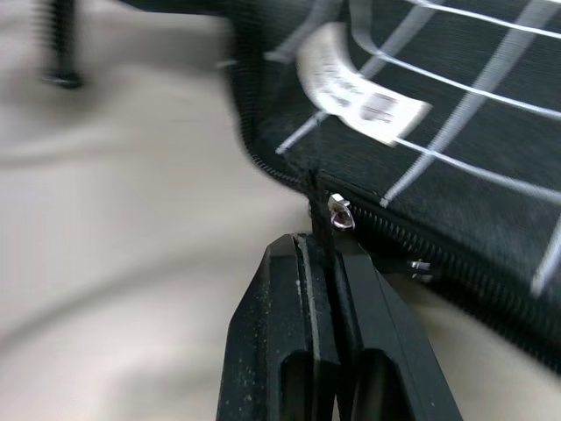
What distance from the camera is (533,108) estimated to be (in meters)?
0.109

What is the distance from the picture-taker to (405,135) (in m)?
0.110

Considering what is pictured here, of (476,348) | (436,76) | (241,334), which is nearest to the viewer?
(241,334)

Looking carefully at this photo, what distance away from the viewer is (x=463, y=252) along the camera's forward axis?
8.3 cm

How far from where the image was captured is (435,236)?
0.086m

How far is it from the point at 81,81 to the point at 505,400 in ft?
0.630

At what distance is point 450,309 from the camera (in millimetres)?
84

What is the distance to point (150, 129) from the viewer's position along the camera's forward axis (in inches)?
5.43

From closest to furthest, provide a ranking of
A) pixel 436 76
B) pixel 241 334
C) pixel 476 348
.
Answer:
1. pixel 241 334
2. pixel 476 348
3. pixel 436 76

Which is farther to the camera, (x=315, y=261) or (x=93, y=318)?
(x=93, y=318)

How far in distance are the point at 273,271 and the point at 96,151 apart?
10.4 centimetres

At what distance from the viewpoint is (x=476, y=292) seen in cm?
8.3

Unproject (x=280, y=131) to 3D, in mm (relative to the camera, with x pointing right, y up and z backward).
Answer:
(1, 25, -111)

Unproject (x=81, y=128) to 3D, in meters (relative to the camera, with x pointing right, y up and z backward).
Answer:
(-0.081, 0.034, -0.144)

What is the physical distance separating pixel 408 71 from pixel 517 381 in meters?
0.102

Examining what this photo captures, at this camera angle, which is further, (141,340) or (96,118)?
(96,118)

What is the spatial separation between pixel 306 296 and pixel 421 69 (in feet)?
0.331

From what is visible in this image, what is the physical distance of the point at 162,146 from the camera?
5.22 inches

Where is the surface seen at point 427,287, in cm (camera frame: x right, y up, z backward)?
(3.8, -2.0, -8.7)

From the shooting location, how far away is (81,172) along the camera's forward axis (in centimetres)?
13.2

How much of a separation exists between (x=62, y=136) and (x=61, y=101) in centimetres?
2.1

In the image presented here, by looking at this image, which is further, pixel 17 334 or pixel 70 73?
pixel 70 73

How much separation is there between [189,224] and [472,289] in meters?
0.083
